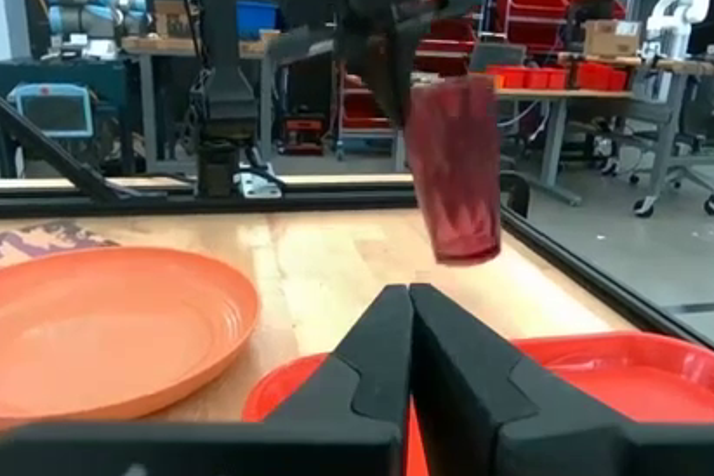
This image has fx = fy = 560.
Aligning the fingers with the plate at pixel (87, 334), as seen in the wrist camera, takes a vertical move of 195 millimeters down.
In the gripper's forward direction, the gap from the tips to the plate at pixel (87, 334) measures 286 millimeters.
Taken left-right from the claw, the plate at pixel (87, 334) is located 221 millimeters left.
